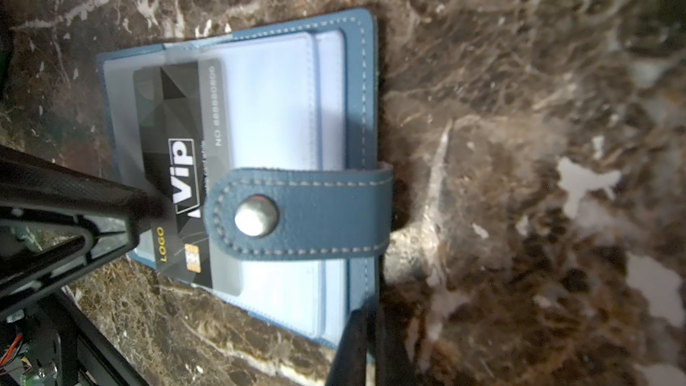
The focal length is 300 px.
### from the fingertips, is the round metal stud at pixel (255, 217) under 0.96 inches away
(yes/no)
No

